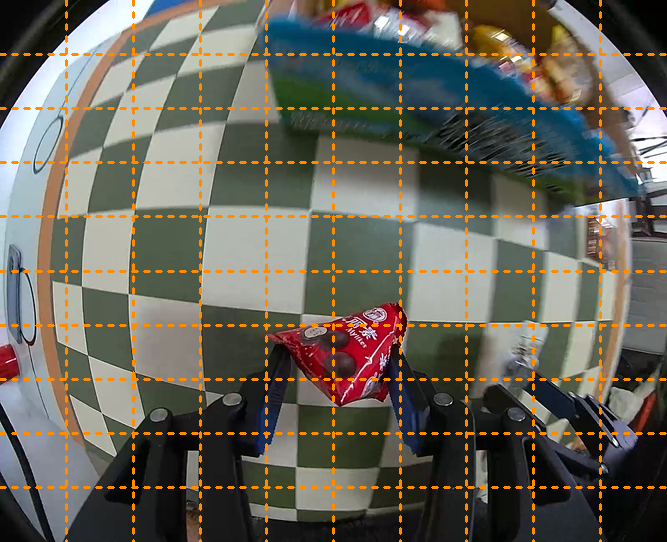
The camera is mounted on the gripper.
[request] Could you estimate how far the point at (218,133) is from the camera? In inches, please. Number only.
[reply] 6.7
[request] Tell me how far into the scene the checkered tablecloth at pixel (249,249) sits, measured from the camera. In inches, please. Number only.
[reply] 6.9
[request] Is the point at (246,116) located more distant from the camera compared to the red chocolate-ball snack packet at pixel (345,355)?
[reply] Yes
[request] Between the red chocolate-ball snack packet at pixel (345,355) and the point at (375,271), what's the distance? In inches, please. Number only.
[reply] 3.7
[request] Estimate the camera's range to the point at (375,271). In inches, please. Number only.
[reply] 7.2
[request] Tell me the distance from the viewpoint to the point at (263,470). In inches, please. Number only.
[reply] 7.5
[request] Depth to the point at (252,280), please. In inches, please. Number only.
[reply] 7.0
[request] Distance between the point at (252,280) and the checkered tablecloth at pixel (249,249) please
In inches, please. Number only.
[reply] 0.9
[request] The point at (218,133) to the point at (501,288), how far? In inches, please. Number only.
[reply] 11.0
